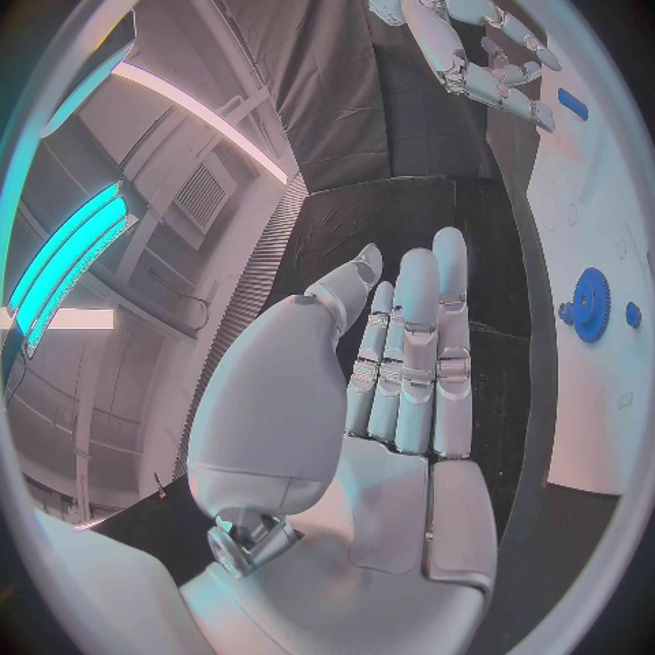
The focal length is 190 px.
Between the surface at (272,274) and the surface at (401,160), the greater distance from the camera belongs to the surface at (272,274).
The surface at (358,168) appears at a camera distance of 105.2 cm.
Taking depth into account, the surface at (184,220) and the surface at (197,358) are 112.0 cm apart.
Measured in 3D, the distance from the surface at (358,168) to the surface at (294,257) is 64.9 cm.
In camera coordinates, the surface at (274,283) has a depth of 118.3 cm.
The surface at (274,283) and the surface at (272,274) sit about 10.4 cm from each other.
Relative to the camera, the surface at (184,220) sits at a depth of 140.5 cm.
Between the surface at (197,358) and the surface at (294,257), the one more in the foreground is the surface at (294,257).
